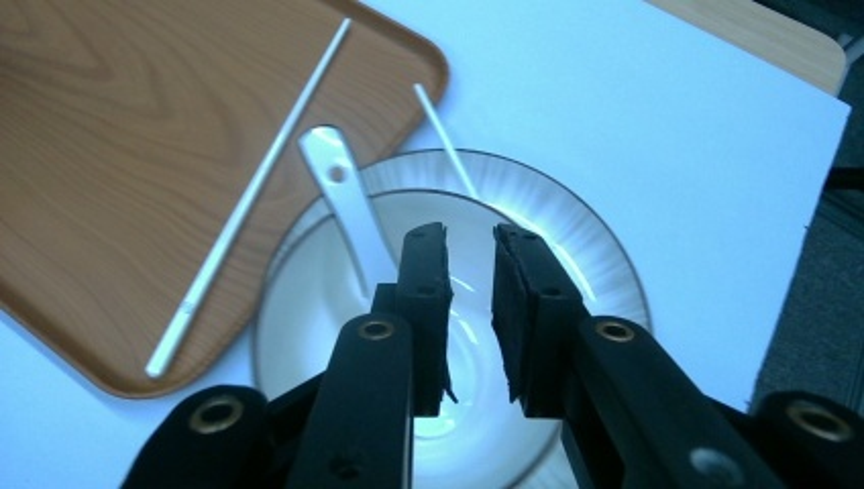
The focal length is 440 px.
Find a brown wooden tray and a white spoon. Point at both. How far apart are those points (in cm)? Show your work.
Brown wooden tray: at (104, 153), depth ≈ 25.2 cm
White spoon: at (339, 188), depth ≈ 16.6 cm
Difference in the image plane ≈ 15.6 cm
Depth difference = 25.2 − 16.6 = 8.6 cm
Total distance = √(difference in the image plane² + depth difference²) = √(15.6² + 8.6²) = 17.8 cm
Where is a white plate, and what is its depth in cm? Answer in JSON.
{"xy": [600, 253], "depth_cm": 22.7}
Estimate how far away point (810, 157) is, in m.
0.295
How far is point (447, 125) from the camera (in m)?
0.278
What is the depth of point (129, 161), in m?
0.251
